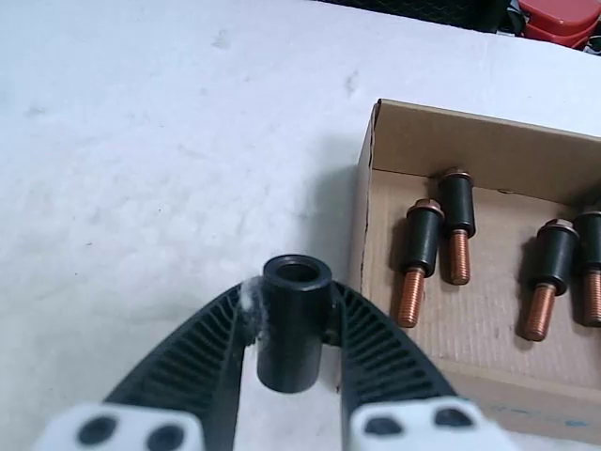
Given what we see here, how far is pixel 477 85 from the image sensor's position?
368mm

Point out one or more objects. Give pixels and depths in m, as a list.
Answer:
- black sleeve (293, 329): 0.115 m
- cardboard box (470, 141): 0.239 m

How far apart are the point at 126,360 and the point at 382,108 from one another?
0.590 feet

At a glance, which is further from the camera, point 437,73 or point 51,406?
point 437,73

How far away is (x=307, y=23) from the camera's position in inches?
15.89

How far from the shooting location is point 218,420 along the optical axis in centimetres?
8.4

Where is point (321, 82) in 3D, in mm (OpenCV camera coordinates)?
(11, -118, 347)

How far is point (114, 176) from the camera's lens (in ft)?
0.855

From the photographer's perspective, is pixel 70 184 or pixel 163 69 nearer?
pixel 70 184

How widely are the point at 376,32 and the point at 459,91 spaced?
10.8cm

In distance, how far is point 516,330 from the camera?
0.215 metres

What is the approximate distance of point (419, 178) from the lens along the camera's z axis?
26.8 centimetres

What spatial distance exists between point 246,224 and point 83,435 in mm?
180

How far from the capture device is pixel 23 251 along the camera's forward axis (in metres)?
0.222

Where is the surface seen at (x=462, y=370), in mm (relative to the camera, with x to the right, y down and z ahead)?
(55, 52, 152)

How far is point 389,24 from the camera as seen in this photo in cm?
41.8

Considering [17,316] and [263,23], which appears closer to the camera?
[17,316]

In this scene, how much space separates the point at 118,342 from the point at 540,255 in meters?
0.219
